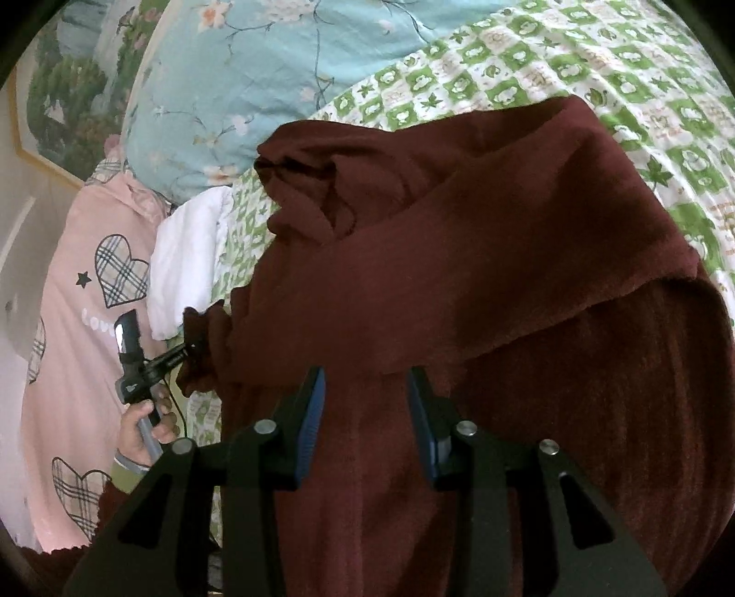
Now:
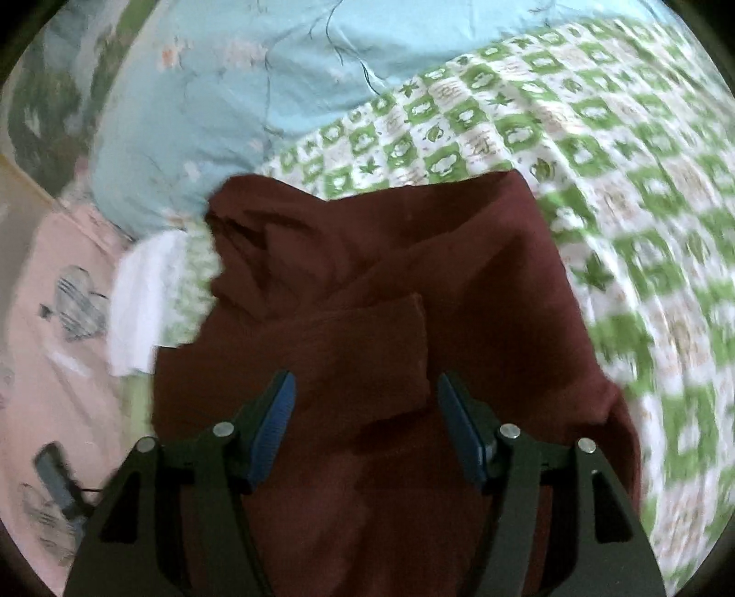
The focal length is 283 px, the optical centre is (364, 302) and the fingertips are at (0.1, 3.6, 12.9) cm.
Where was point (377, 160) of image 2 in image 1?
[439, 96]
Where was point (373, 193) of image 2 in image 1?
[441, 120]
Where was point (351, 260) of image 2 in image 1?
[426, 174]
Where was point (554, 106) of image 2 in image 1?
[595, 49]
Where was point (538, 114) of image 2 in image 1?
[583, 55]
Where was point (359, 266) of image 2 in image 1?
[436, 177]
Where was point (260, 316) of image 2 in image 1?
[330, 239]
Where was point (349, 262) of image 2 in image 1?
[425, 176]
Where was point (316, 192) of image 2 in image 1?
[379, 126]
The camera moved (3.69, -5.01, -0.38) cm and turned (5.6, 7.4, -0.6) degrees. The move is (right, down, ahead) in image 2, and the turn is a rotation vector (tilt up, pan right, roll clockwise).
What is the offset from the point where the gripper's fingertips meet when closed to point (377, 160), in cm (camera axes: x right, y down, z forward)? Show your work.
Match in image 1: (439, 96)
Lens distortion: too large to triangulate
Depth ≈ 27.5 cm
Right of the camera ≈ 1.4 cm
Down from the camera ≈ -15.2 cm
Offset = (right, down, depth) − fingertips = (1.4, -15.2, 27.5) − (0.1, 3.6, 12.9) = (1.3, -18.8, 14.6) cm
Between the fingers? no
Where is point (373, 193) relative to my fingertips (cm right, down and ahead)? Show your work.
Match in image 1: (441, 120)
Lens distortion: too large to triangulate
Depth ≈ 25.2 cm
Right of the camera ≈ 0.8 cm
Down from the camera ≈ -10.3 cm
Offset = (right, down, depth) − fingertips = (0.8, -10.3, 25.2) − (0.1, 3.6, 12.9) = (0.7, -13.9, 12.3) cm
Between the fingers? no
